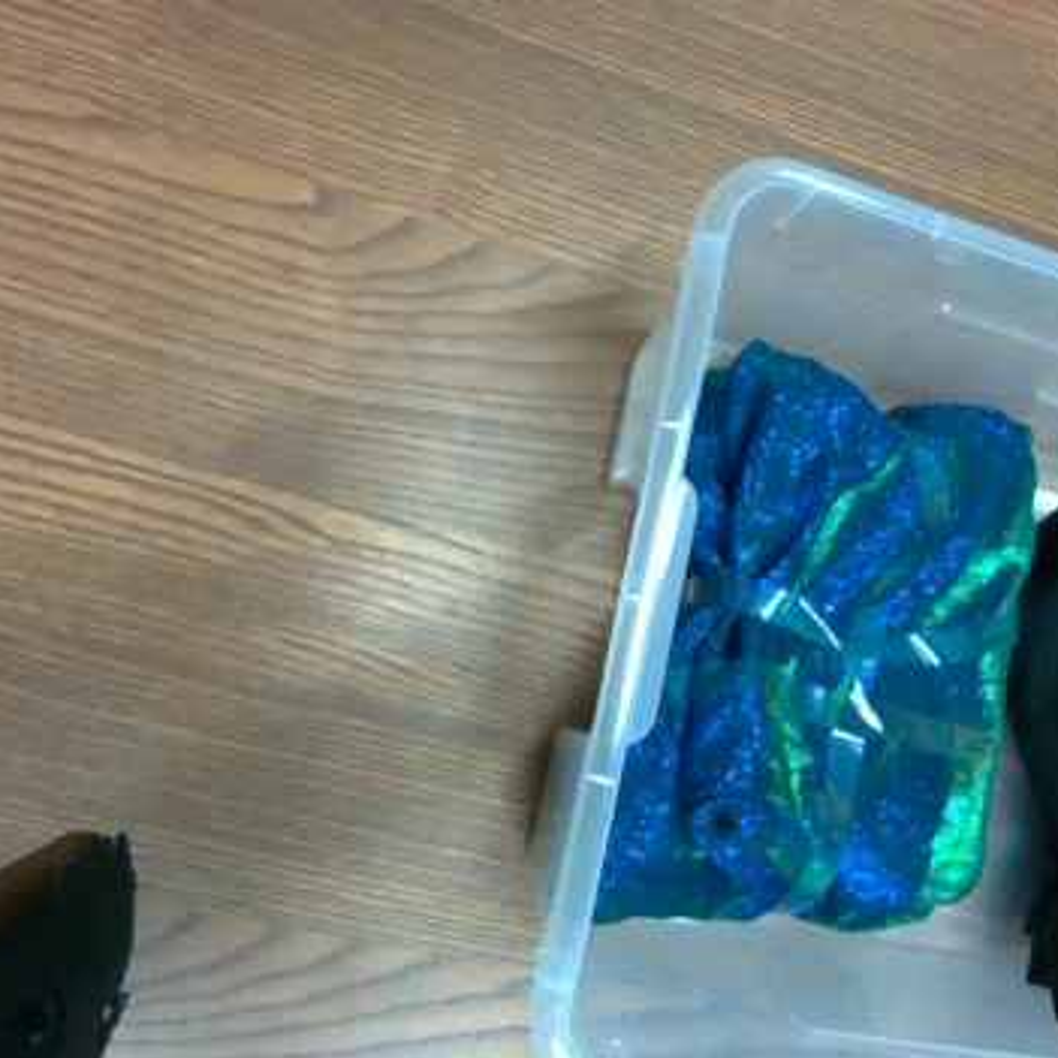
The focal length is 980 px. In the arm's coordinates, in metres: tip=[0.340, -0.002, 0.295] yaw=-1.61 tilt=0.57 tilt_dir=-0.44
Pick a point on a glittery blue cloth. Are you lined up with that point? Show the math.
Glittery blue cloth: at (809, 770)
Where the gripper would land: (409, 676)
Gap right in the image ~ 0.131 m
Gap up in the image ~ -0.028 m
Image right, in the arm's axes = (cos(yaw), sin(yaw)) = (cos(-1.61), sin(-1.61)) = (-0.039, -0.999)
Image up, in the arm's axes = (-sin(yaw), cos(yaw)) = (0.999, -0.039)
Move = gap right * image right + gap up * image up = 0.131 * (-0.039, -0.999) + (-0.028) * (0.999, -0.039) = (-0.033, -0.130) m
Target = tip + move = (0.340, -0.002) + (-0.033, -0.130) = (0.307, -0.132) m
Length of the move = sqrt((-0.033)**2 + (-0.130)**2) = 0.134 m
Lined up (within 0.02 m)? 0.134 >= 0.02, so no
